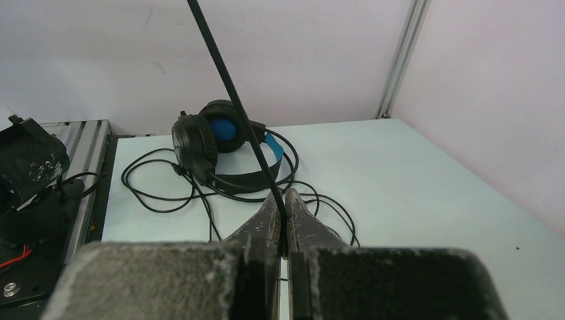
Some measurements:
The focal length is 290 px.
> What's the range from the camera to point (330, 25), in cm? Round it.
I'd estimate 67cm.
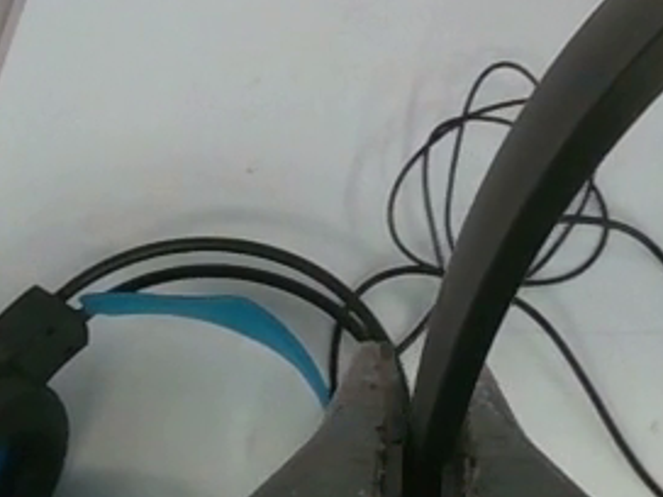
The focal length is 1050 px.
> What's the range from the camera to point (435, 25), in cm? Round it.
I'd estimate 52cm.
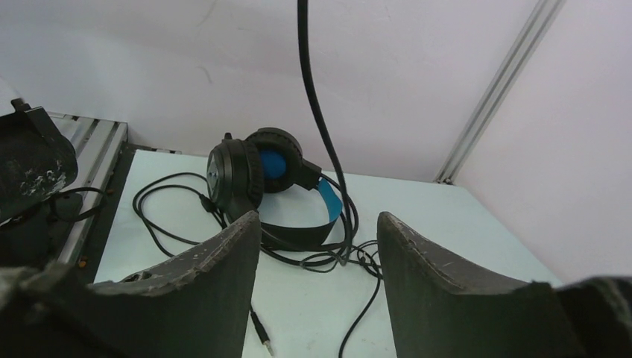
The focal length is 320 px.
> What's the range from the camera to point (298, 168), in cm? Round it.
I'd estimate 49cm.
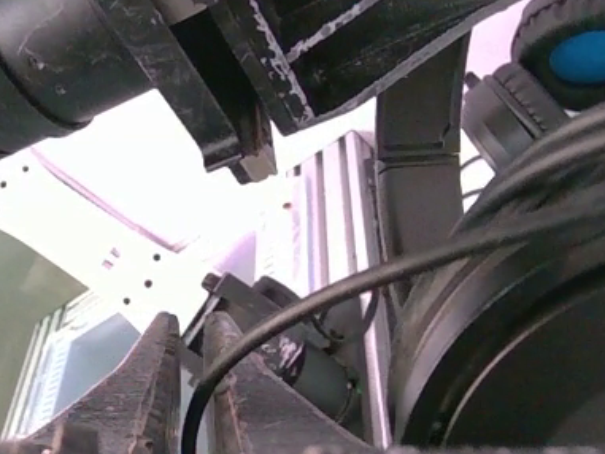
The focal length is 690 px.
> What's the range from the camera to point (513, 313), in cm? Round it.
I'd estimate 10cm.
